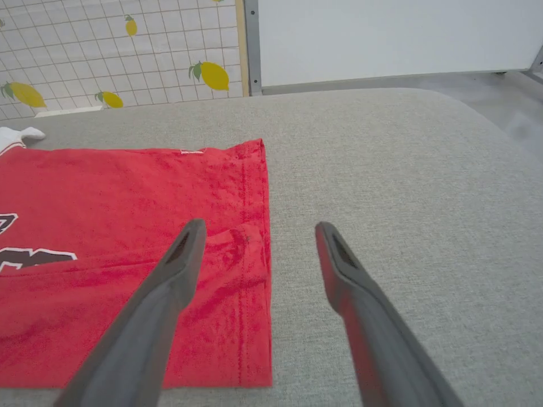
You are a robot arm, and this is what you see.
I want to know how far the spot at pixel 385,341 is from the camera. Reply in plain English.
Seen from the camera, the spot at pixel 385,341 lies at a depth of 6.6 centimetres.

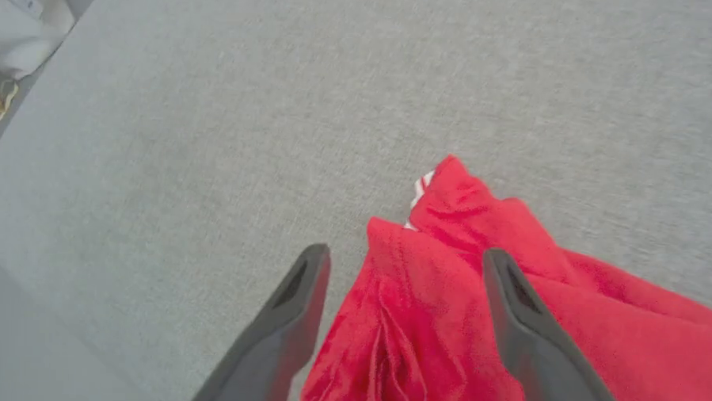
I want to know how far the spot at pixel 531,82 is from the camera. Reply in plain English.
Seen from the camera, the spot at pixel 531,82 lies at a depth of 19.5 centimetres.

